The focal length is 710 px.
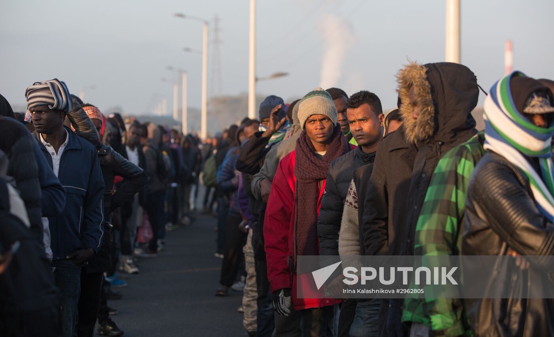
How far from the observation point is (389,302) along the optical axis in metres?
3.75

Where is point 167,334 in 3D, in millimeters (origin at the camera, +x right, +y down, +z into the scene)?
(-1105, 1677, 7215)

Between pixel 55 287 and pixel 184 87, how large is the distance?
201 ft

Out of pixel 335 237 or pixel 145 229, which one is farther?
pixel 145 229

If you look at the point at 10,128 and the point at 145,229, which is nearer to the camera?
the point at 10,128

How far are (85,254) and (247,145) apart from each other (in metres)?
2.33

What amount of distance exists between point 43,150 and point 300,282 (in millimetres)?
1960

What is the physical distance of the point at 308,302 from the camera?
16.2 ft

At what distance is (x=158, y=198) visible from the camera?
1310 centimetres

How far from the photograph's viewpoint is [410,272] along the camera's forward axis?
353 cm

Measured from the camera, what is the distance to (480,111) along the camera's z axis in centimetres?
1495

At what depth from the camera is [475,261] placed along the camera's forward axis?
9.69 ft

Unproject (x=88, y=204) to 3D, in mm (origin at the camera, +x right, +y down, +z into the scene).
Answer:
(-1338, 258, 5039)

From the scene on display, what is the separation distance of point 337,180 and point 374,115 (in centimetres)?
58

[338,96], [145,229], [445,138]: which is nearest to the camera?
[445,138]

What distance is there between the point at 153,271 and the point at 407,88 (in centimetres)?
833

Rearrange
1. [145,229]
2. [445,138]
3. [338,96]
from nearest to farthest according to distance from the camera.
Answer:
1. [445,138]
2. [338,96]
3. [145,229]

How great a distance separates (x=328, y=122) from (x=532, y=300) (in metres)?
2.67

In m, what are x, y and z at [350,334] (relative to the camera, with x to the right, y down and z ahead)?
(0.45, 1.02, 4.38)

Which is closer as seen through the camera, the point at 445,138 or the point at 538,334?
the point at 538,334

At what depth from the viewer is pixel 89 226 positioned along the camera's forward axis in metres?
4.98

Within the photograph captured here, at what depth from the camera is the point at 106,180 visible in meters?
6.41

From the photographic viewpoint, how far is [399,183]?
3.77m
